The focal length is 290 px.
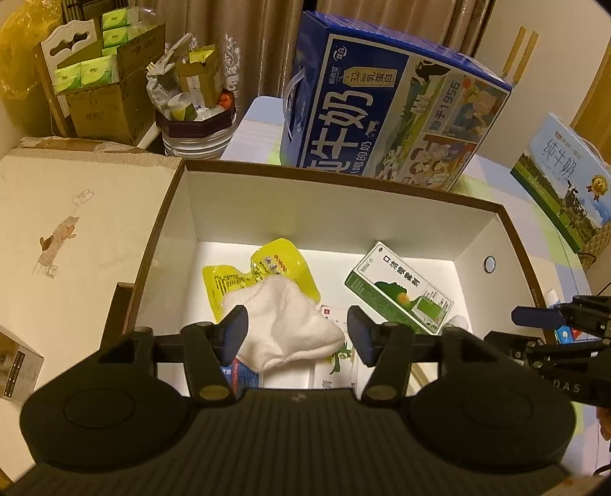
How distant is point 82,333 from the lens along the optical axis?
1.502 feet

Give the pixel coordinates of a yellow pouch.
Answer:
(267, 267)

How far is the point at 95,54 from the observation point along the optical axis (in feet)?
2.44

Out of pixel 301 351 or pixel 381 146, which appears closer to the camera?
pixel 301 351

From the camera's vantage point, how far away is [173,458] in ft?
0.12

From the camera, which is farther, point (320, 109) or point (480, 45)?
point (480, 45)

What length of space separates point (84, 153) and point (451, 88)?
1.09 meters

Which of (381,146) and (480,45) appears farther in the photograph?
(480,45)

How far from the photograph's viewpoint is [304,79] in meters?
0.27

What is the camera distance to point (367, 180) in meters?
0.25

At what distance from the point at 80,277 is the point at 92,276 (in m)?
0.04

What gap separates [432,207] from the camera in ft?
0.89

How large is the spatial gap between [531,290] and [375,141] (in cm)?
25.1

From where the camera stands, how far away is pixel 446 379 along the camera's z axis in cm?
5.9

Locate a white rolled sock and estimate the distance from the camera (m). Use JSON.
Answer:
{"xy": [283, 324], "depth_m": 0.205}

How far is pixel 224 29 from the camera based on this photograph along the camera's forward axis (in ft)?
3.71

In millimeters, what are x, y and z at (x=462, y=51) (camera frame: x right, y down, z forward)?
(779, -909, 960)

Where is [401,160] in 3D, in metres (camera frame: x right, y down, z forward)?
(0.141, -0.112, 0.362)

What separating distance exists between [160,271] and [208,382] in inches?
5.95
